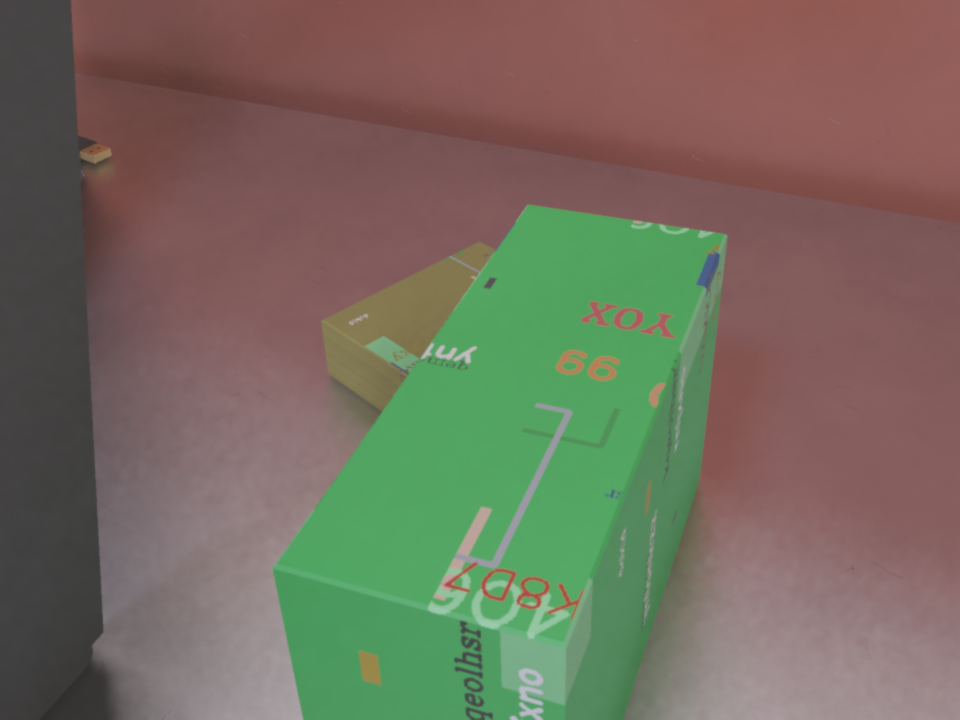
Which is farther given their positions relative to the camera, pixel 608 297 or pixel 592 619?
pixel 608 297

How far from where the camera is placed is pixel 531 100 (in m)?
0.613

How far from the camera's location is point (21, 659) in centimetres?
29.4

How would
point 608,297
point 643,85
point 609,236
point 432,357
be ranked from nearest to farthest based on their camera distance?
1. point 432,357
2. point 608,297
3. point 609,236
4. point 643,85

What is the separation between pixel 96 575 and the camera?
1.031 ft

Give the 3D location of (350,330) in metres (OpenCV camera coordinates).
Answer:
(-0.050, -0.011, 0.428)

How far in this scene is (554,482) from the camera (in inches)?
9.76

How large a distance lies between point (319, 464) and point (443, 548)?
0.181 meters

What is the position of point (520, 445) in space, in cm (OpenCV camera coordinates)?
(0.9, 2.0, 25.8)

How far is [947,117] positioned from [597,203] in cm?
16.9

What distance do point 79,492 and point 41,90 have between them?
117mm

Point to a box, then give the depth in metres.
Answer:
(517, 488), 0.247 metres

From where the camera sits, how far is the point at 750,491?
15.27 inches

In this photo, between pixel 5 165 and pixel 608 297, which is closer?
pixel 5 165

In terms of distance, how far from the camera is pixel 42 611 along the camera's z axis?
294mm

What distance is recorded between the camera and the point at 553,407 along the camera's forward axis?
0.884 ft

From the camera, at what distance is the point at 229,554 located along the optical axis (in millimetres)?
371

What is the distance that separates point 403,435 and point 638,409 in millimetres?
57
